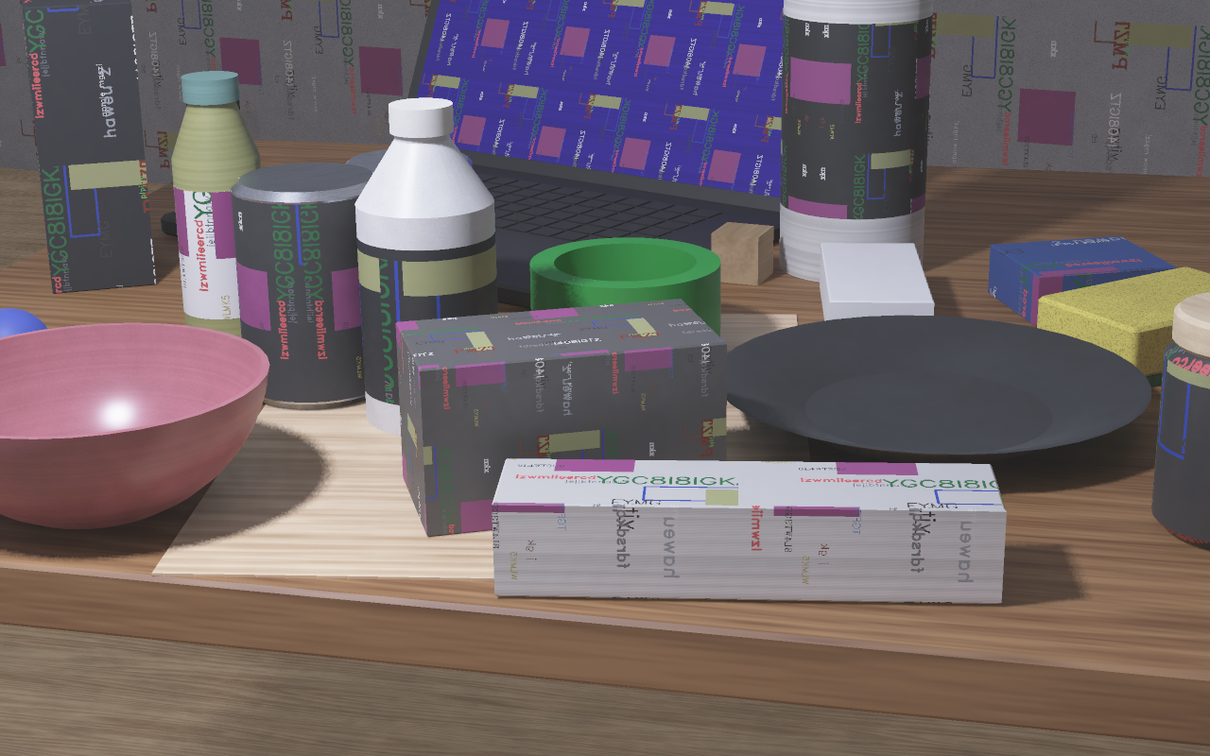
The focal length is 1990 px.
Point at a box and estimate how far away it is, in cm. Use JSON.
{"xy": [551, 397], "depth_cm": 82.4}
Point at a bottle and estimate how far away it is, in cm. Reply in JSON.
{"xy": [206, 197], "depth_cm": 106.2}
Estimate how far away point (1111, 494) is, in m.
0.869
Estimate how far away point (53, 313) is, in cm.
115.1
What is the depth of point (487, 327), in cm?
86.0
